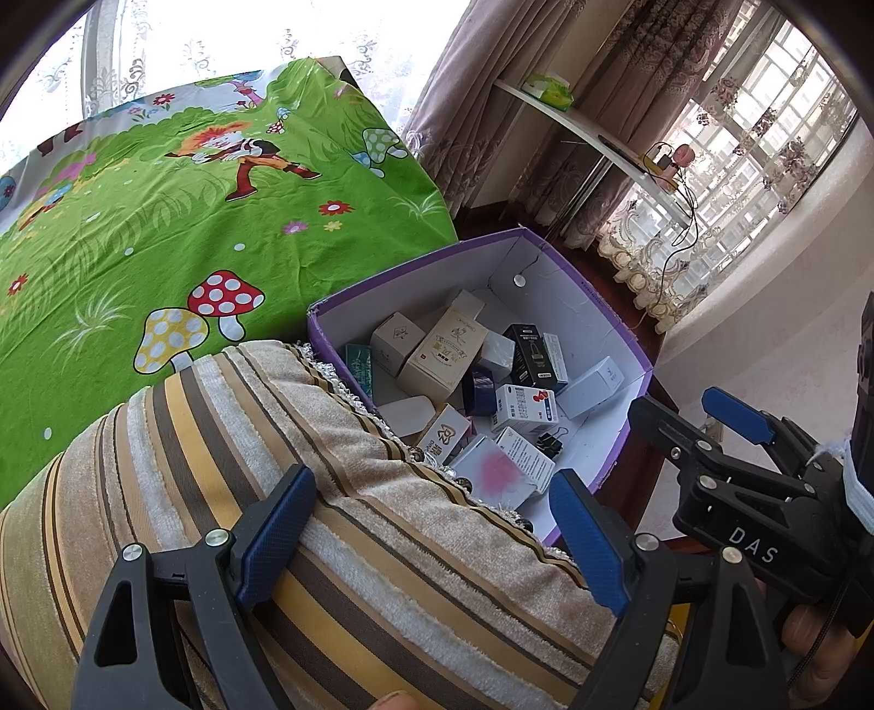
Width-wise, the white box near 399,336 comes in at four centimetres.
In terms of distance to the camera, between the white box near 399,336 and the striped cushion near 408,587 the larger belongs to the white box.
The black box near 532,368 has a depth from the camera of thirty-eight centimetres.
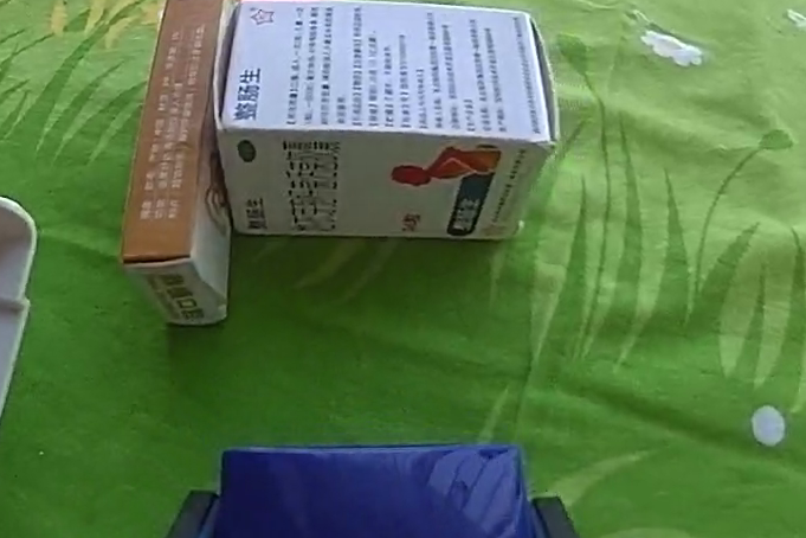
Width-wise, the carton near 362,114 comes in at seven centimetres.
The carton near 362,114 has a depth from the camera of fourteen centimetres.
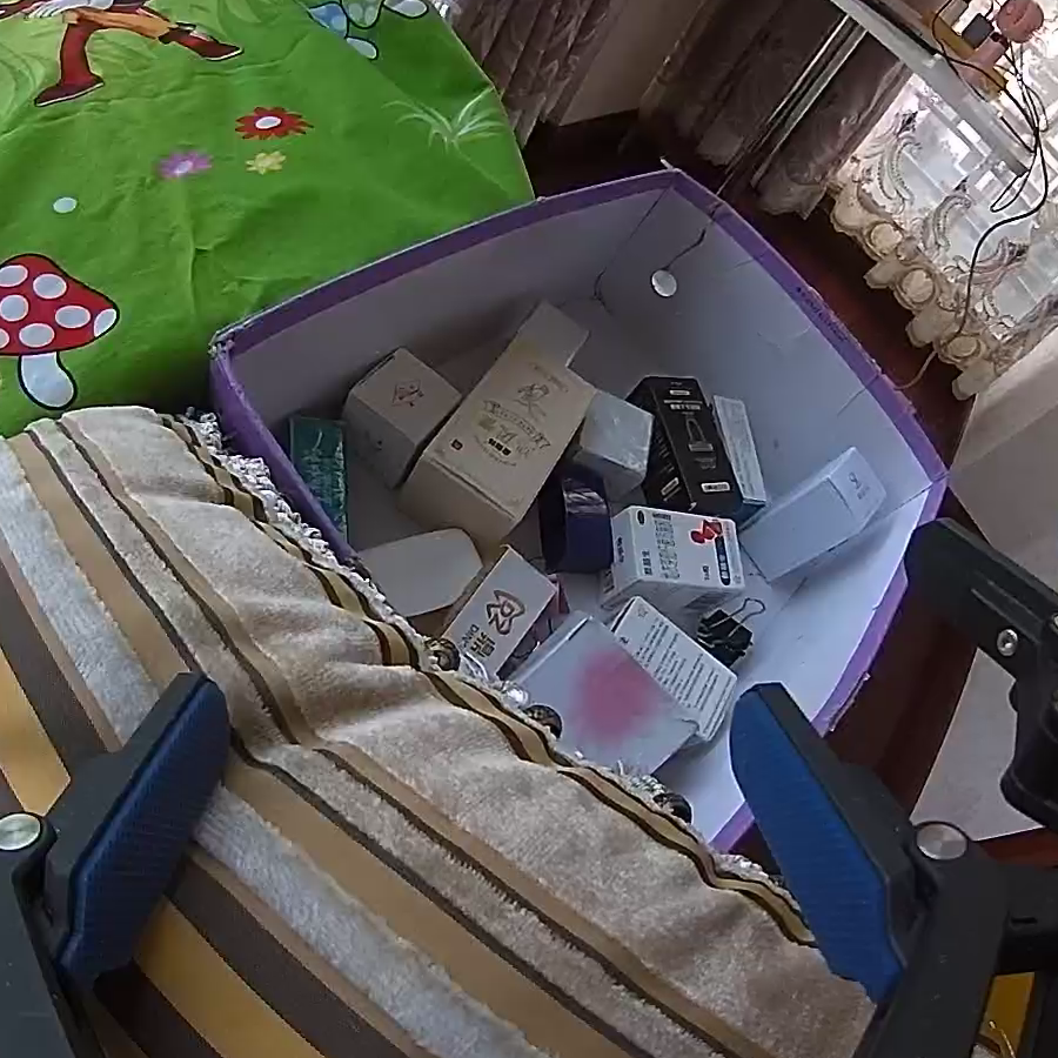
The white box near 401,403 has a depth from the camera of thirty-three centimetres.
